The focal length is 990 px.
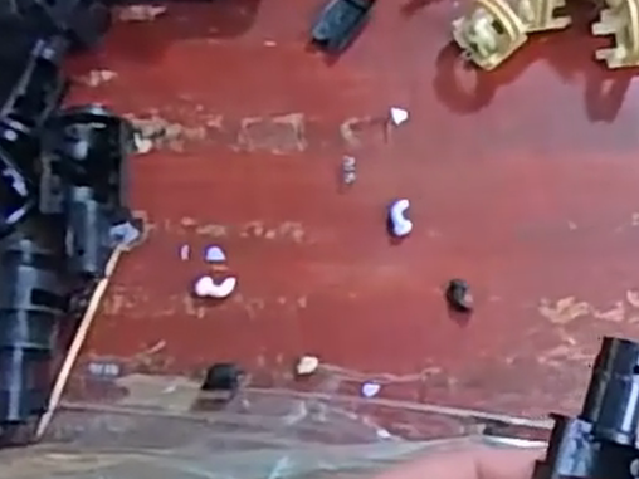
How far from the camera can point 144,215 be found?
0.33 meters

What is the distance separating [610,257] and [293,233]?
4.07 inches

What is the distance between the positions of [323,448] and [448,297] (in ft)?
0.20

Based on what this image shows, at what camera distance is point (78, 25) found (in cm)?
34.0

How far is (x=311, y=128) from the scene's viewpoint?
0.34 meters

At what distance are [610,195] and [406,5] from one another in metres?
0.10

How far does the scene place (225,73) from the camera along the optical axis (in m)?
0.35

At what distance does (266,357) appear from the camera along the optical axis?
0.31 meters

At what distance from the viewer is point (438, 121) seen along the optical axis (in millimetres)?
331

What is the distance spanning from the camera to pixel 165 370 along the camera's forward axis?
316 millimetres

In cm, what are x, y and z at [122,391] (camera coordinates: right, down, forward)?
(-5.9, 4.6, 31.5)

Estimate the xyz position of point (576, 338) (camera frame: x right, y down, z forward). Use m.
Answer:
(0.081, 0.031, 0.302)

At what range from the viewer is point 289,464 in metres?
0.29

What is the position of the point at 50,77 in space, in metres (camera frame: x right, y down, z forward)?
(-0.089, -0.055, 0.349)

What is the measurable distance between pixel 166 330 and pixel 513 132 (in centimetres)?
13.0

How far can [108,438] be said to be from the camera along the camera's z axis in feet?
1.01
